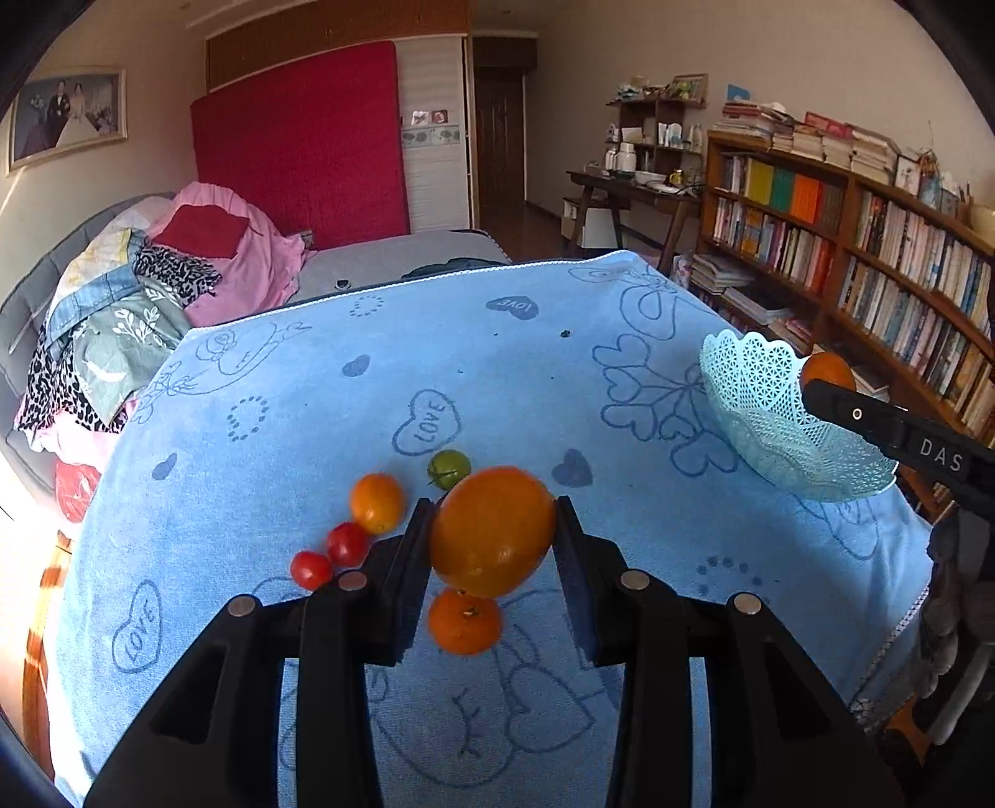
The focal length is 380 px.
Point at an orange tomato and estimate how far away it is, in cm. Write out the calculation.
Position in the image: (495, 523)
Edges: (438, 509), (546, 552)
Span in pixels = √((546 - 438)² + (552 - 509)²) = 116 px
Actual span ≈ 3.4 cm
Depth = focal length × actual span / span in pixels = 380 × 3.4 / 116 = 11.1 cm
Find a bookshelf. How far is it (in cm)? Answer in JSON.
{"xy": [734, 225], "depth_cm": 137.1}
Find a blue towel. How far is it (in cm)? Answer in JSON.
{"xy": [561, 371], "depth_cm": 37.1}
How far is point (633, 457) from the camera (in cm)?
28.4
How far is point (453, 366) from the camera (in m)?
0.38
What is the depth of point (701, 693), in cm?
14.4
